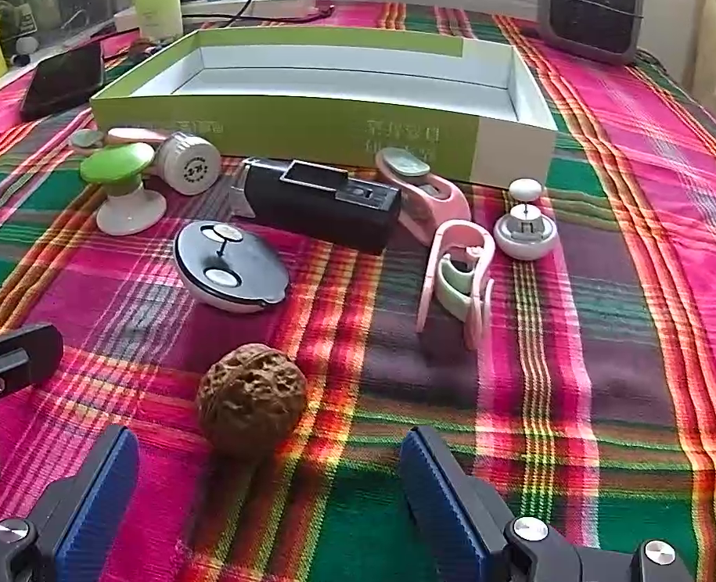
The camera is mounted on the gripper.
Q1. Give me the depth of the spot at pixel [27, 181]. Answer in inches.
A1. around 9 inches

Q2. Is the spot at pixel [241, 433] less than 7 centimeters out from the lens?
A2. no

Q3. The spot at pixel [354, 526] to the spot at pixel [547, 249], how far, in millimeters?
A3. around 124 millimeters

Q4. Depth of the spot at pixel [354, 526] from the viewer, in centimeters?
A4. around 11 centimeters

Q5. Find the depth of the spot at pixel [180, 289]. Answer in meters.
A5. around 0.17 meters

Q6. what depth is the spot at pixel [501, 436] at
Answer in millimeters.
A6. around 130 millimeters

